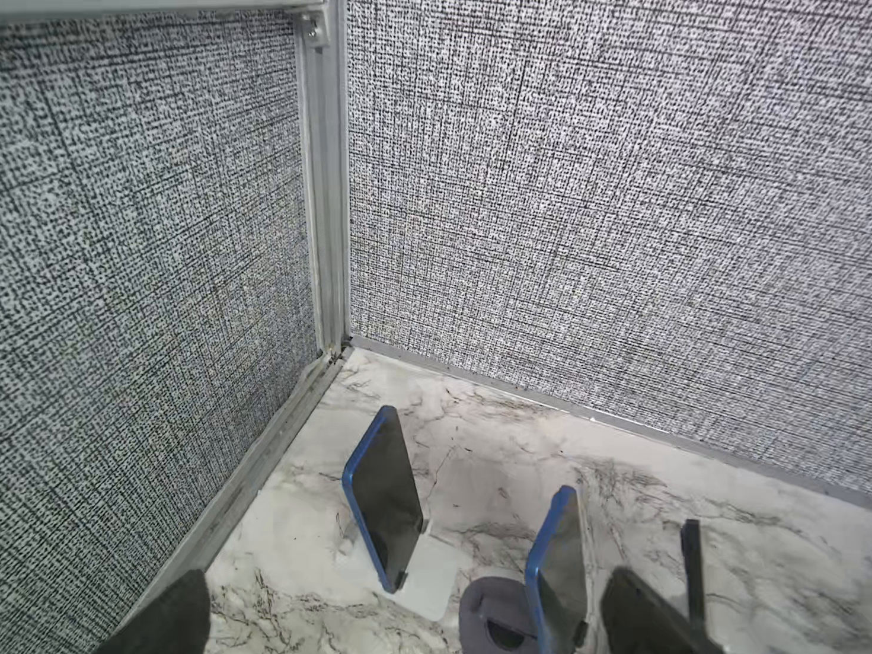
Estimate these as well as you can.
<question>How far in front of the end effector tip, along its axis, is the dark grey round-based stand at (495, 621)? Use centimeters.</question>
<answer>about 15.0cm</answer>
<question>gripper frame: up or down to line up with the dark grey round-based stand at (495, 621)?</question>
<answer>down</answer>
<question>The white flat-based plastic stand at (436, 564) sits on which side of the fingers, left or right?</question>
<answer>right</answer>
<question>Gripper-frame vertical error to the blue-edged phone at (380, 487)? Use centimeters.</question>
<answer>down 11.8cm</answer>
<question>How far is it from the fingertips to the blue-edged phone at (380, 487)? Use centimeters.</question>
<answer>about 20.1cm</answer>
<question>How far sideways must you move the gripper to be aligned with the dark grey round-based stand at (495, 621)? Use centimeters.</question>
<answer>right 8.1cm</answer>
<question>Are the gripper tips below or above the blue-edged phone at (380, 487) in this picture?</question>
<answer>below</answer>
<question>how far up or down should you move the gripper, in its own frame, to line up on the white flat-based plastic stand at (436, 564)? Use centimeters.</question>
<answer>down 24.4cm</answer>
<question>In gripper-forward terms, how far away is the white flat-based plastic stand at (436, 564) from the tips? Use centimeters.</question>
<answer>about 20.1cm</answer>
